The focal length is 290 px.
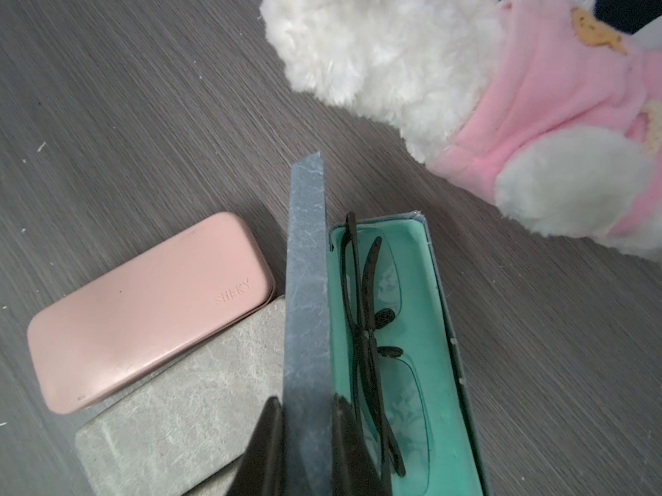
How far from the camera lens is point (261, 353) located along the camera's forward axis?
0.180 metres

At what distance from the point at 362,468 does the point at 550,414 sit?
0.219 m

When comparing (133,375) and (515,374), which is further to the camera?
(515,374)

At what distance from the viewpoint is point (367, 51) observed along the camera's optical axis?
12.6 cm

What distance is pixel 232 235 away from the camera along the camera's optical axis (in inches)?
7.49

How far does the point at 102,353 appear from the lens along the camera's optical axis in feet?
0.583

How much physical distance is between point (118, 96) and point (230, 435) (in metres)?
0.271

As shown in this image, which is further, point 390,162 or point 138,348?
point 390,162

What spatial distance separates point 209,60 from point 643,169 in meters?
0.295

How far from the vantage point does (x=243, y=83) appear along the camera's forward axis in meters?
0.242

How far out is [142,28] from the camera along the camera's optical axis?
9.76 inches

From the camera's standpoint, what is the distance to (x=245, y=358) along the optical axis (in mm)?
180

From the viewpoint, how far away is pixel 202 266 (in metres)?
0.187

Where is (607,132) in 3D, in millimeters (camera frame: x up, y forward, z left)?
(49, 136, -125)

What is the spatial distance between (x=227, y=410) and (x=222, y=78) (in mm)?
243

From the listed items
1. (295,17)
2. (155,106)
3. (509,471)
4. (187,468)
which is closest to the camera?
(295,17)

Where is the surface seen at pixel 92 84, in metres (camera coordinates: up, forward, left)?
(0.135, 0.240, 0.210)
